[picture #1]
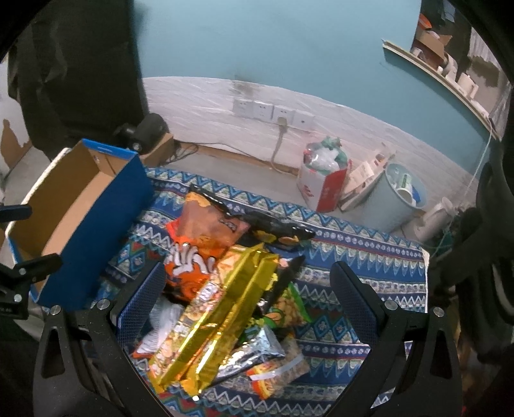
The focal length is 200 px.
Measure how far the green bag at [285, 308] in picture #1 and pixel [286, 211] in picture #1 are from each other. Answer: approx. 7.0 inches
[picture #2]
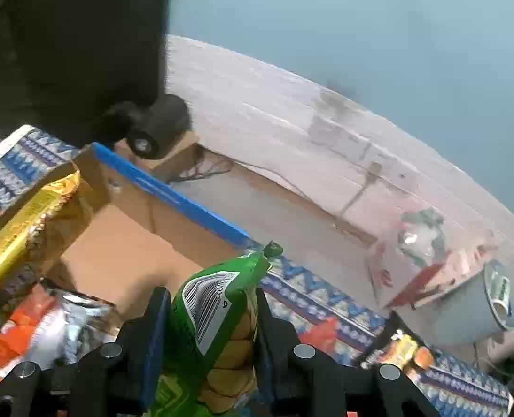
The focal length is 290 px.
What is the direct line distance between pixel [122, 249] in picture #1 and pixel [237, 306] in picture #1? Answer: approx. 9.1 inches
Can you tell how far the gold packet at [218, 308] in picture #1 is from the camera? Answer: approx. 7.7 inches
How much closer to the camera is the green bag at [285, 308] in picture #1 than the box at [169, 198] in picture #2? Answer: 2.0 inches
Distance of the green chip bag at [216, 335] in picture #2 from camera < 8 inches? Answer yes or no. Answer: yes
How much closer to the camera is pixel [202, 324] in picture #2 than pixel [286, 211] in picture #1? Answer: 10.8 inches
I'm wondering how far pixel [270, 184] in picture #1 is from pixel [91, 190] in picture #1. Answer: approx. 28.9 inches
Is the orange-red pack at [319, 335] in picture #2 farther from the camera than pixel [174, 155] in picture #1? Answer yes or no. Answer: no
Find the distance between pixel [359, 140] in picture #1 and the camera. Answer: approx. 27.8 inches
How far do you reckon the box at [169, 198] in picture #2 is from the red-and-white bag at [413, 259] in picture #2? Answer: approx. 24.6 inches
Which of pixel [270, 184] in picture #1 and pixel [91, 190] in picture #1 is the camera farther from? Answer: pixel [270, 184] in picture #1
